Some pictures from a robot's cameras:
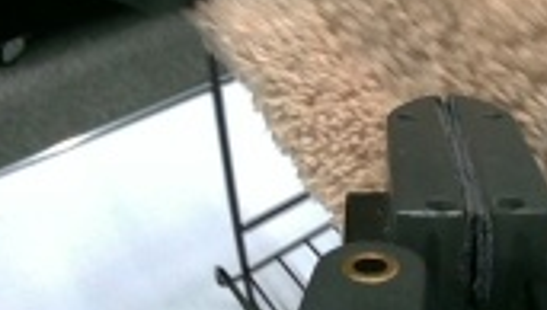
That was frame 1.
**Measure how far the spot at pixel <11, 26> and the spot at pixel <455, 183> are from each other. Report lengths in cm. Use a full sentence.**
Measured point to point, the spot at pixel <11, 26> and the spot at pixel <455, 183> are 160.0 cm apart.

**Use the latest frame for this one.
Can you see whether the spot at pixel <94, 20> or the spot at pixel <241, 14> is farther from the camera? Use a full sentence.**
Between the spot at pixel <241, 14> and the spot at pixel <94, 20>, the one that lies farther from the camera is the spot at pixel <94, 20>.

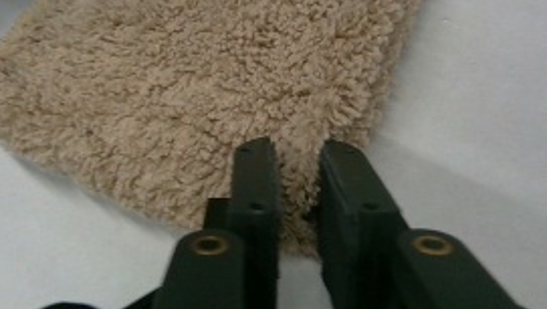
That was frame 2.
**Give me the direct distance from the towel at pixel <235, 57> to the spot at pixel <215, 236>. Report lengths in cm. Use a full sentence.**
distance from the towel at pixel <235, 57> to the spot at pixel <215, 236> is roughly 6.5 cm

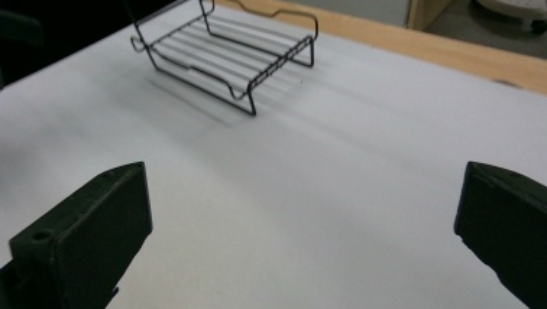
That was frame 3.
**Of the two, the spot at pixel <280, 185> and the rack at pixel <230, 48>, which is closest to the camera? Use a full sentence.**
Weighing the spot at pixel <280, 185> against the rack at pixel <230, 48> for camera distance, the nearer is the spot at pixel <280, 185>.

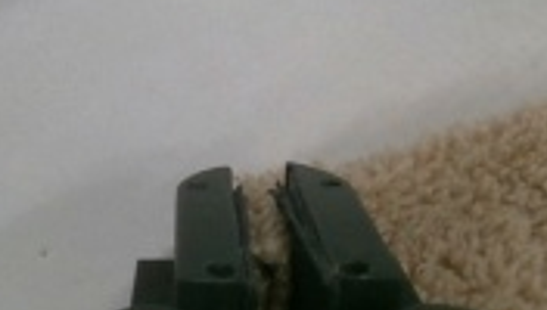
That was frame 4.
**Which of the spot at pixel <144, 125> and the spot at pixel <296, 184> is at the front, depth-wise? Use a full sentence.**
Between the spot at pixel <144, 125> and the spot at pixel <296, 184>, the one that comes first in depth is the spot at pixel <296, 184>.

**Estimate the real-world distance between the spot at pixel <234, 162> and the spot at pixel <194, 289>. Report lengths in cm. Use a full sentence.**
The distance separating the spot at pixel <234, 162> and the spot at pixel <194, 289> is roughly 5.5 cm.

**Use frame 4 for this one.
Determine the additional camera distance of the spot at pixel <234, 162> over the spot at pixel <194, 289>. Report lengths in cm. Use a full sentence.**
Along the optical axis, the spot at pixel <234, 162> is offset behind the spot at pixel <194, 289> by 5.4 cm.

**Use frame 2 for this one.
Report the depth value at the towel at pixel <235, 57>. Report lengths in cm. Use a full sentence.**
Along the camera's viewing axis, the towel at pixel <235, 57> is 12.0 cm out.

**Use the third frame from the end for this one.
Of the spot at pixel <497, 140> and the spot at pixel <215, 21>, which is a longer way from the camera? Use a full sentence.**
Seen from the camera, of the spot at pixel <497, 140> and the spot at pixel <215, 21> the further one is the spot at pixel <215, 21>.

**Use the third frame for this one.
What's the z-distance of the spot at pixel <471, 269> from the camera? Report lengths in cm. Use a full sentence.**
In camera coordinates, the spot at pixel <471, 269> has a depth of 20.8 cm.

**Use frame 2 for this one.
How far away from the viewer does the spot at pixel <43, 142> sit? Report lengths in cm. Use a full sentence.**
The range from the camera to the spot at pixel <43, 142> is 12.9 cm.

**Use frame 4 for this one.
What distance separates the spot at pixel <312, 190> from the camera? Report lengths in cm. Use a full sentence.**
The z-distance from the camera to the spot at pixel <312, 190> is 9.2 cm.

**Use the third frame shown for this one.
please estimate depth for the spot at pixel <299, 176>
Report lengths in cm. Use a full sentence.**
Relative to the camera, the spot at pixel <299, 176> sits at a depth of 28.0 cm.

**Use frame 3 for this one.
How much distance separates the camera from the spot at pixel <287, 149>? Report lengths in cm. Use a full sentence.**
From the look of it, the spot at pixel <287, 149> is 30.4 cm from the camera.

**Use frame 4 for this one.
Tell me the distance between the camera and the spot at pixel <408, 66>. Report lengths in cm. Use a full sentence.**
The distance between the lens and the spot at pixel <408, 66> is 14.6 cm.

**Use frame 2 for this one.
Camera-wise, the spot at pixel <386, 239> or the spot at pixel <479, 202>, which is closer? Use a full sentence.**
Measured from the camera, the closer of the spot at pixel <386, 239> and the spot at pixel <479, 202> is the spot at pixel <386, 239>.

